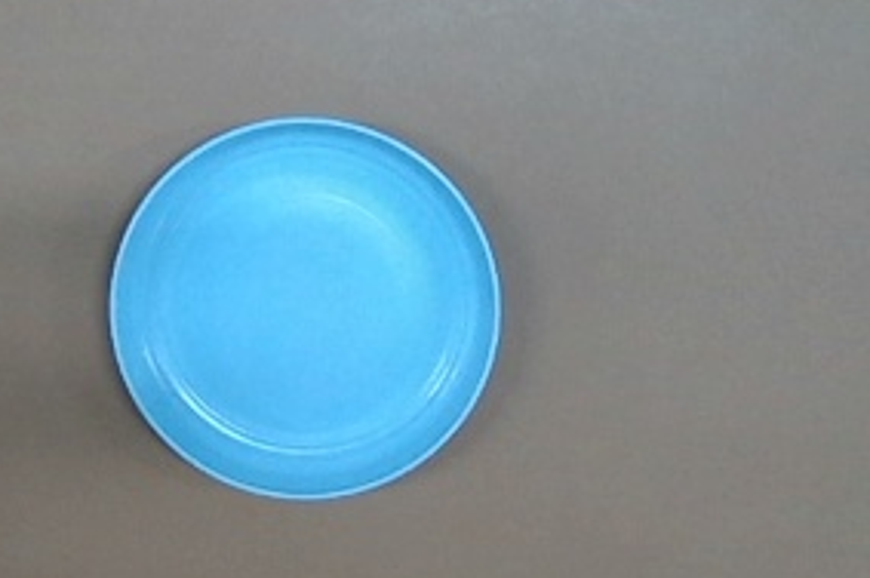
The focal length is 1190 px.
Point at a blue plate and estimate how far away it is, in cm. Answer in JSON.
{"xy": [302, 293], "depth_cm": 62.1}
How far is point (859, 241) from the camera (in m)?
0.612
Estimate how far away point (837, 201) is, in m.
0.609
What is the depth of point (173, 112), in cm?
61.2
